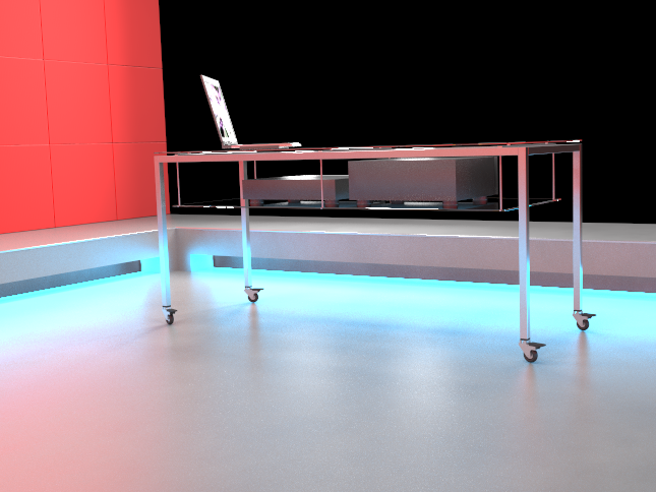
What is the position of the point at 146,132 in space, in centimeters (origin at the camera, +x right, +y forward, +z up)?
(-122, 613, 76)

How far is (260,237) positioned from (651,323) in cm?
225

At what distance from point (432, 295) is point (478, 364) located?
1307 millimetres

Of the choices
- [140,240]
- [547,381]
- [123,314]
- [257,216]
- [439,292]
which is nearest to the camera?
[547,381]

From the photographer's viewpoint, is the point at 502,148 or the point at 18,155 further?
the point at 18,155

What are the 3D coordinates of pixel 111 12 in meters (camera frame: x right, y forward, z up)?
(-1.38, 5.83, 1.49)

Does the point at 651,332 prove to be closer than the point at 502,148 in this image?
No

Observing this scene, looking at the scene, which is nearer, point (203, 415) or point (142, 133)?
point (203, 415)

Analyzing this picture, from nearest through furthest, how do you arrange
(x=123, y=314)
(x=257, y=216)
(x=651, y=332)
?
1. (x=651, y=332)
2. (x=123, y=314)
3. (x=257, y=216)

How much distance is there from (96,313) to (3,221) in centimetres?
156

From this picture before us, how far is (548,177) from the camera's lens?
479 centimetres

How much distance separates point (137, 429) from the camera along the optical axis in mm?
2298

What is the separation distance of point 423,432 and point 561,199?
2.87m

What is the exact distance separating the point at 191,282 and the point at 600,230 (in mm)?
2109

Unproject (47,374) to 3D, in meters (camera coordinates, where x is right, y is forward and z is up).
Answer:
(-0.89, 2.90, -0.41)

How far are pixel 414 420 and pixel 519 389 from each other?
1.31ft

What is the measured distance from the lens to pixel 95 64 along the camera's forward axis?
226 inches

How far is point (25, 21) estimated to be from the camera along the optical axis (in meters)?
5.29

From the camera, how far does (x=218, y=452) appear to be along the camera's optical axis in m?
2.10

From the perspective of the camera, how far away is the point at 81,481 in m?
1.95

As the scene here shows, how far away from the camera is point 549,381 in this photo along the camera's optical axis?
2584mm

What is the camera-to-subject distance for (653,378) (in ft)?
8.43

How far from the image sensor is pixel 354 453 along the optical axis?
2049mm
